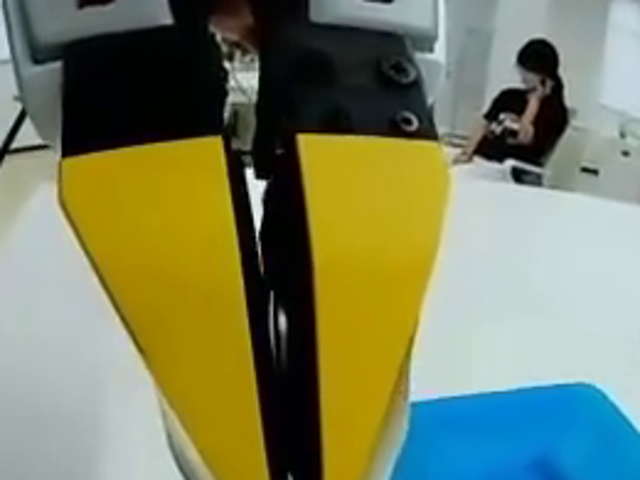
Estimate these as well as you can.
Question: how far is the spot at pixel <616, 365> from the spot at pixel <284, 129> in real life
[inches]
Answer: 15.3 inches.

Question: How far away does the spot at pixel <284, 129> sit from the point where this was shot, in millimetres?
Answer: 70 millimetres.

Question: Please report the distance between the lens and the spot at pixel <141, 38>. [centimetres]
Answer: 7.0 centimetres.

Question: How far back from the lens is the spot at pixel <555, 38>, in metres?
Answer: 3.809 metres.

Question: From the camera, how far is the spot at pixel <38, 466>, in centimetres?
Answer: 20.7 centimetres.

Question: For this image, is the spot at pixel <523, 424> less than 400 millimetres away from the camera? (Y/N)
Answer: Y.

